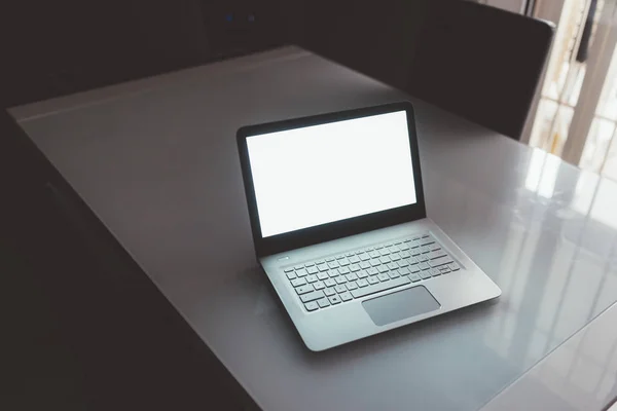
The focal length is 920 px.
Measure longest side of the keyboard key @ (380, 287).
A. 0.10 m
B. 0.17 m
A.
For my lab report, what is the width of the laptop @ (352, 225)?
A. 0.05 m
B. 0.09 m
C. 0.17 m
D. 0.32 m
D.
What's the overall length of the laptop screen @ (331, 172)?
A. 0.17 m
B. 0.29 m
B.
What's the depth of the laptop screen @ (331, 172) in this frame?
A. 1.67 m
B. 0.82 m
A.
